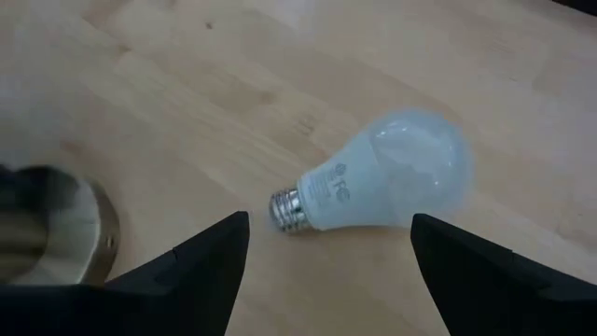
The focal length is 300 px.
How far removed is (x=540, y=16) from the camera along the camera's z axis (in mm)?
218

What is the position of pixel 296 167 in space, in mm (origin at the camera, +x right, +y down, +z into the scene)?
(-1, -1, 191)

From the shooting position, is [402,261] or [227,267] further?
[402,261]

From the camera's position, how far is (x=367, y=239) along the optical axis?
0.566 ft

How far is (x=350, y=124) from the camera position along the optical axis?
0.652 ft

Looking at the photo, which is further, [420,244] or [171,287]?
[420,244]

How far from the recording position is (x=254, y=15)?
0.239 m

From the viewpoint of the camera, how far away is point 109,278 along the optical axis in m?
0.176

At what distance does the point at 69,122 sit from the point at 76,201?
6.7cm

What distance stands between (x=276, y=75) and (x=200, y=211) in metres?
0.108

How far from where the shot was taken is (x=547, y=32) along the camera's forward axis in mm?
213

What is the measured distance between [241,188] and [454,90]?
0.155m

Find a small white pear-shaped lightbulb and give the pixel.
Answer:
(393, 182)

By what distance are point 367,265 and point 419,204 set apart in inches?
1.72

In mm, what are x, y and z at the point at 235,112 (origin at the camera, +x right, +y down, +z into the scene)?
(-43, -39, 209)

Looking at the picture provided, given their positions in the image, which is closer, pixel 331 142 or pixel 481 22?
pixel 331 142

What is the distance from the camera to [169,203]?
189 mm

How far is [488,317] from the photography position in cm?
7.1
